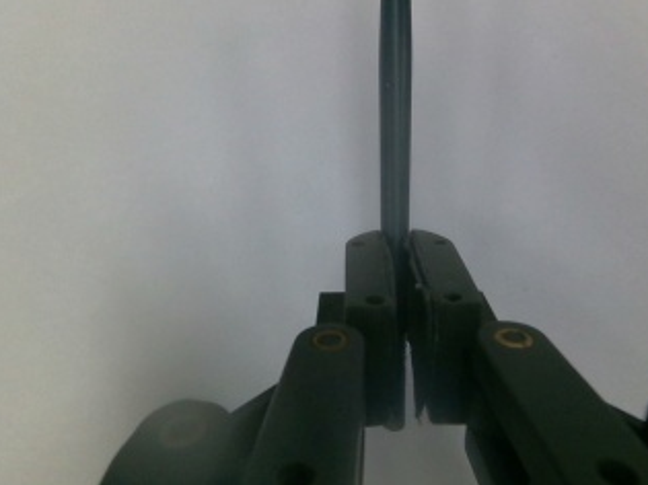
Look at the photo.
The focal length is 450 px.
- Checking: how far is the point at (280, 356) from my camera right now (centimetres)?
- 12.9 centimetres
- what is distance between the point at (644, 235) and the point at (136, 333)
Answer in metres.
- 0.152 metres
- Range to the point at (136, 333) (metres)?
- 0.137 metres
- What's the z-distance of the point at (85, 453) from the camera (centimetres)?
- 13.0 centimetres
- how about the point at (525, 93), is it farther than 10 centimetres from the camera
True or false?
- true
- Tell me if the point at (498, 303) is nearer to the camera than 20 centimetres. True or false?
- true
